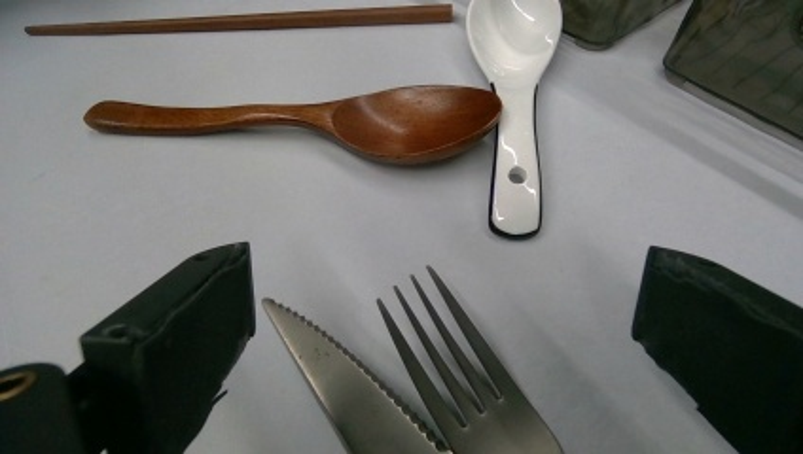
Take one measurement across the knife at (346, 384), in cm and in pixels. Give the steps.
Physical size ≈ 1.5 cm
Opposite edges: (324, 407), (364, 367)
Size in the image = √((364 − 324)² + (407 − 367)²) = 57 px
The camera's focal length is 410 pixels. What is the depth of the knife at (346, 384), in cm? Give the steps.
Depth = focal length × physical size / size in the image = 410 × 1.5 / 57 = 10.8 cm
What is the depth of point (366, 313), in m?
0.127
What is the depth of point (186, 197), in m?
0.161
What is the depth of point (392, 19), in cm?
21.3
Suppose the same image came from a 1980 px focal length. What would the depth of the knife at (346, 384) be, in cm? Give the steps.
Depth = focal length × physical size / size in the image = 1980 × 1.5 / 57 = 52.1 cm
